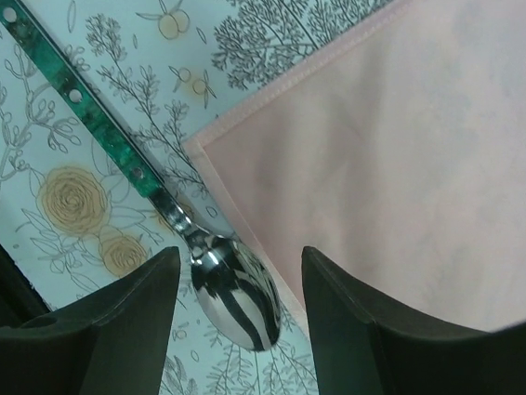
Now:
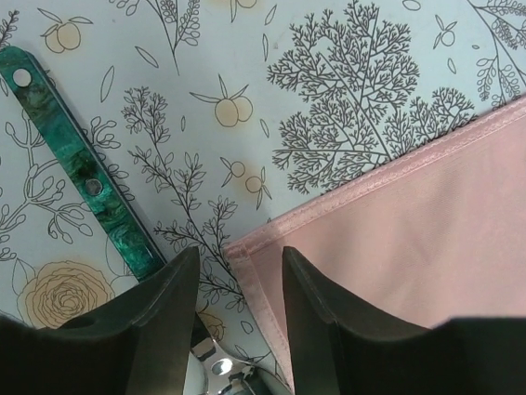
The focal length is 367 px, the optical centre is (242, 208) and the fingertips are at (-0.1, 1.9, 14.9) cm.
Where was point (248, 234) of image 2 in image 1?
[201, 130]
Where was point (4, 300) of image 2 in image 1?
[27, 202]
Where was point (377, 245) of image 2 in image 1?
[314, 130]
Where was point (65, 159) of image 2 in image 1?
[51, 76]
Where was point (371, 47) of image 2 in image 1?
out of view
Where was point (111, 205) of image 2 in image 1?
[91, 110]
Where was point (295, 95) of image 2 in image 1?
[224, 1]
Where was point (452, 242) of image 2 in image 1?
[384, 119]
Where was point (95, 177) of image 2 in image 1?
[76, 88]
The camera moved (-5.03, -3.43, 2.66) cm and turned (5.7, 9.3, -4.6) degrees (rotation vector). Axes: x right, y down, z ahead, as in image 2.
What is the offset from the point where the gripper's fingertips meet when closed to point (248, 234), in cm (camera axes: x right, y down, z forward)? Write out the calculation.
In image 1: (201, 130)
Lens distortion: small
With the camera's turn undone = (201, 130) rotated by (-5.7, -9.3, 4.6) degrees = (145, 160)
Parallax in x = 145 - 248 = -103 px
Pixels from centre = 145 - 242 = -97 px
Depth = (focal length · move right - pixels from centre · move ahead) / parallax = (367 · (-5.03) - (-97) · 2.66) / (-103) = (-1846.01 - (-258.02)) / (-103) = -1587.99 / (-103) = 15.4 cm
Right of the camera = (x - centre x) · depth / focal length = (248 - 242) · 15.4 / 367 = 0.3 cm
Down from the camera = (y - centre y) · depth / focal length = (234 - 208) · 15.4 / 367 = 1.1 cm
From the fingertips = (right, down, depth) - fingertips = (0.3, 1.1, 15.4) - (-0.1, 1.9, 14.9) = (0.4, -0.8, 0.5) cm
Between the fingers? maybe
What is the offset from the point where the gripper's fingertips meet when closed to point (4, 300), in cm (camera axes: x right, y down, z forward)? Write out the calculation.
In image 1: (27, 202)
Lens distortion: small
With the camera's turn undone = (27, 202) rotated by (-5.7, -9.3, 4.6) degrees = (-63, 218)
Parallax in y = 218 - 300 = -82 px
Pixels from centre = 218 - 208 = 10 px
Depth = (focal length · move down - pixels from centre · move ahead) / parallax = (367 · (-3.43) - 10 · 2.66) / (-82) = (-1258.81 - 26.6) / (-82) = -1285.41 / (-82) = 15.7 cm
Right of the camera ≈ -10.4 cm
Down from the camera ≈ 4.0 cm
From the fingertips = (right, down, depth) - fingertips = (-10.4, 4.0, 15.7) - (-0.1, 1.9, 14.9) = (-10.3, 2.1, 0.8) cm
Between the fingers? no
